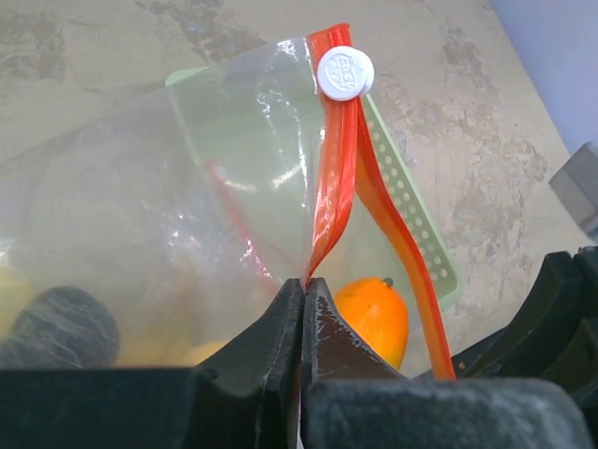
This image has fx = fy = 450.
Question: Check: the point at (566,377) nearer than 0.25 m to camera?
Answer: yes

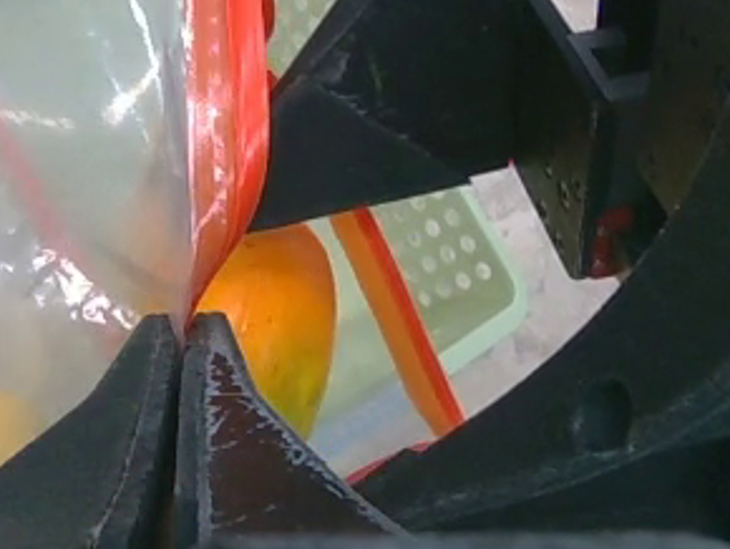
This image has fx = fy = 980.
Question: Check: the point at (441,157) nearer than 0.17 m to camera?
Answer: no

